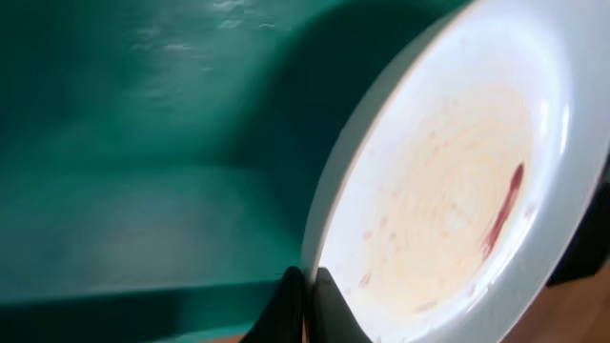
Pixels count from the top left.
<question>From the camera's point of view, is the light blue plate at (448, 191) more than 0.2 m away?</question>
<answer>No</answer>
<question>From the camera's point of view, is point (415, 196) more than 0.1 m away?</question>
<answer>Yes</answer>
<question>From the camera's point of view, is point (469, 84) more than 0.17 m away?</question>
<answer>No</answer>
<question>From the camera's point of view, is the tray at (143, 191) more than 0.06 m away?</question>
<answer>Yes</answer>
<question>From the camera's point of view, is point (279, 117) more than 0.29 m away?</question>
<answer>No</answer>
